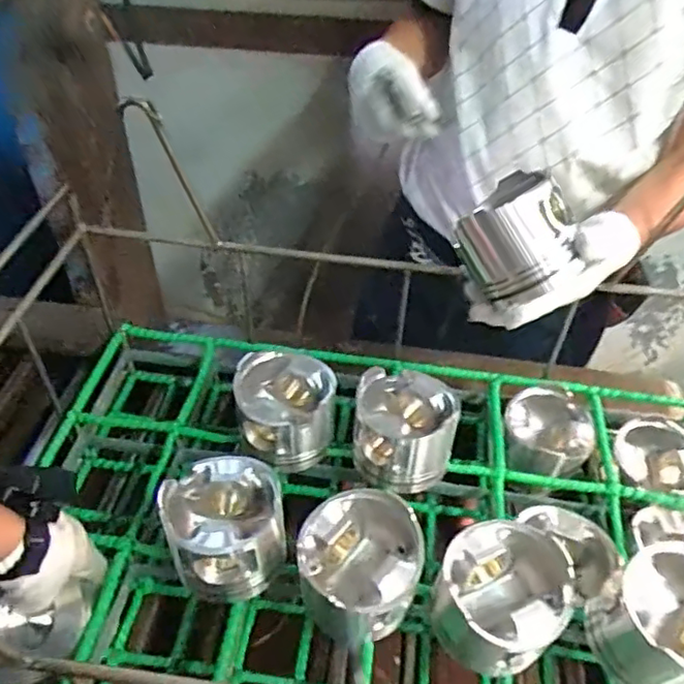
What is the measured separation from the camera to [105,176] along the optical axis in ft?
3.565

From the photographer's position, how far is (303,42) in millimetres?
1193

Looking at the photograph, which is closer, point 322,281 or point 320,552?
point 320,552

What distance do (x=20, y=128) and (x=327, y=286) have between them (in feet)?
1.678

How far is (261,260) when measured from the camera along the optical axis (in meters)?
1.478

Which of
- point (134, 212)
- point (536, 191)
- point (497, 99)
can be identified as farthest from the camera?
point (134, 212)

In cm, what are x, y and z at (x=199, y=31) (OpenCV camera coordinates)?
(-26.6, -58.1, 118.5)

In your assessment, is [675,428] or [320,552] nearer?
[320,552]

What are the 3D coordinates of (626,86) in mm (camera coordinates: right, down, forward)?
(323, -290, 719)

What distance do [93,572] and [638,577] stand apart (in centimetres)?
51.8

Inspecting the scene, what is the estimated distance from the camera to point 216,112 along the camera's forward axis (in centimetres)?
133.2

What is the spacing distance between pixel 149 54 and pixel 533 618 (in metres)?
1.175

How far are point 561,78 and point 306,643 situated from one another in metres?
0.687

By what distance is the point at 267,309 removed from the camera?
1.573m

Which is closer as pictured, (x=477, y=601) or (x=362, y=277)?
(x=477, y=601)

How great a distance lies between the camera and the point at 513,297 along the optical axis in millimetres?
597

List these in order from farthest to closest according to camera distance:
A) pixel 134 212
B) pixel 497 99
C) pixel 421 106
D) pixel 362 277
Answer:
pixel 134 212
pixel 362 277
pixel 497 99
pixel 421 106

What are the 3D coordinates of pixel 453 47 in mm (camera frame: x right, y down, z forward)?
(143, -379, 814)

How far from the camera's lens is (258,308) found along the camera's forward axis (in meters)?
1.582

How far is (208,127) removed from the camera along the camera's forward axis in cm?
136.2

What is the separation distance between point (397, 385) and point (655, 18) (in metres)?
0.488

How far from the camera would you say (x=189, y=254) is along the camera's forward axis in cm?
150.1

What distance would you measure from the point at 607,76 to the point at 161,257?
108.0 centimetres
